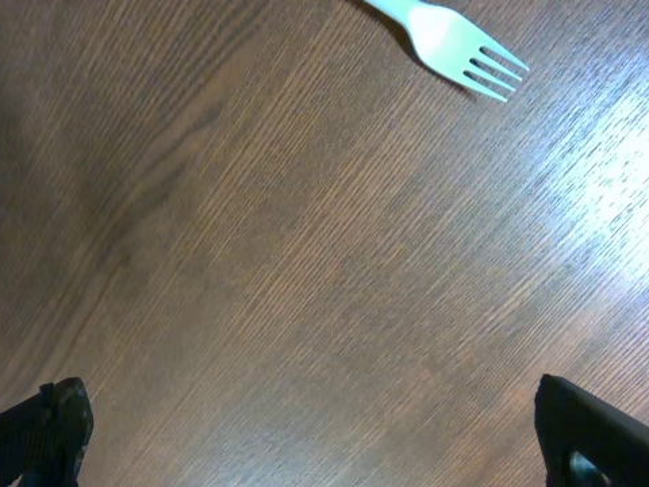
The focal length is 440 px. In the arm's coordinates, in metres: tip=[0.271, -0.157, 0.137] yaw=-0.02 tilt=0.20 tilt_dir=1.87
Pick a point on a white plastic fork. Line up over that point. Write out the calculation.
White plastic fork: at (450, 42)
Spot straight below the gripper: (320, 242)
Offset right in the image: about 0.060 m
Offset up in the image: about 0.098 m
Image right, in the arm's axes = (cos(yaw), sin(yaw)) = (cos(-0.02), sin(-0.02)) = (1.000, -0.020)
Image up, in the arm's axes = (-sin(yaw), cos(yaw)) = (0.020, 1.000)
Move = offset right * image right + offset up * image up = 0.060 * (1.000, -0.020) + 0.098 * (0.020, 1.000) = (0.062, 0.097) m
Goal = tip + move = (0.271, -0.157) + (0.062, 0.097) = (0.333, -0.060) m
Distance to move = sqrt(0.062^2 + 0.097^2) = 0.115 m
Already lined up (within 0.02 m)? 0.115 >= 0.02, so no
